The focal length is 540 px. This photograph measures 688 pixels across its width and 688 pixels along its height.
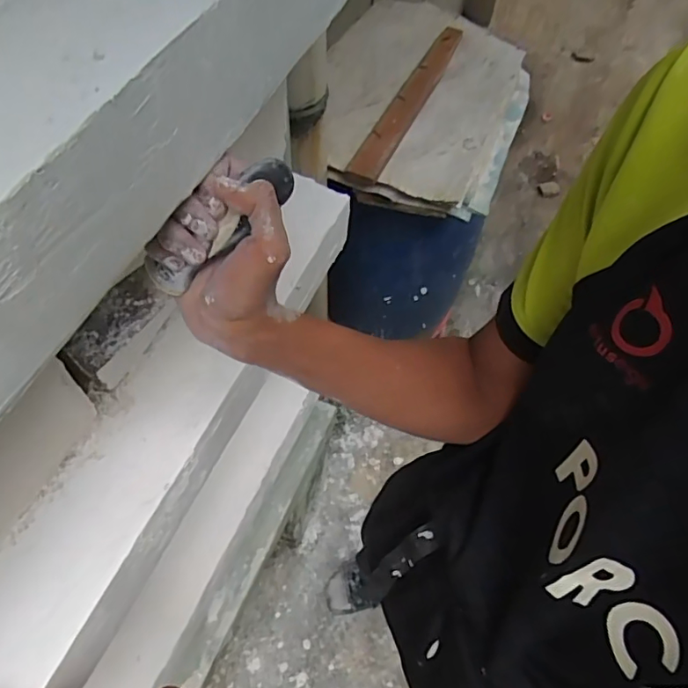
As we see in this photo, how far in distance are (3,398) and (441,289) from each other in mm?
1163

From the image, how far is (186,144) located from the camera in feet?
0.904

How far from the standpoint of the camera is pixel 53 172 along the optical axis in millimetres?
203

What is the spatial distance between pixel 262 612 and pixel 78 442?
1.051m

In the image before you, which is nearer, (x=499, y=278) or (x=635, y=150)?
(x=635, y=150)

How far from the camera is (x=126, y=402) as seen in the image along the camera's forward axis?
0.450 m

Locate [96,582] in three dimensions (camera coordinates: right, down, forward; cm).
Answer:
(-17.7, 17.0, 38.2)

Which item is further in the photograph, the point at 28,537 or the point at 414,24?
the point at 414,24

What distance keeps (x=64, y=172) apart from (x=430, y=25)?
1.205 m

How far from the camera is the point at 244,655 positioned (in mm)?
1259

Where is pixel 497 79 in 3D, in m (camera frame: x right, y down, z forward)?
(0.311, -0.536, 1.086)

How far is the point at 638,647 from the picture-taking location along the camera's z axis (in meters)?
0.294

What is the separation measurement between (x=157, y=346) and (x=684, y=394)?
39.5cm

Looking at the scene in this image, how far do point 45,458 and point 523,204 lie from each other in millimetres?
2015

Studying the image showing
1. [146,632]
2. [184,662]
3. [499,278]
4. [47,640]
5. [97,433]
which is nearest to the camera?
[47,640]

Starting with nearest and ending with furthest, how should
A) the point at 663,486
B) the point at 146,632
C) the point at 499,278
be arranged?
the point at 663,486 < the point at 146,632 < the point at 499,278

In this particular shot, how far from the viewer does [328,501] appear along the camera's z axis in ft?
4.744

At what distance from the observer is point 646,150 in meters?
0.274

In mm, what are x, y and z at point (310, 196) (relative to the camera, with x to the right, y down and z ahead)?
(-36, -158, 574)

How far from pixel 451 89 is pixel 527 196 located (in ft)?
3.842

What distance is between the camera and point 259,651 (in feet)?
4.164

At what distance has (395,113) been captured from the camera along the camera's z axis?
1.005 m

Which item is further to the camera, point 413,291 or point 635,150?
point 413,291
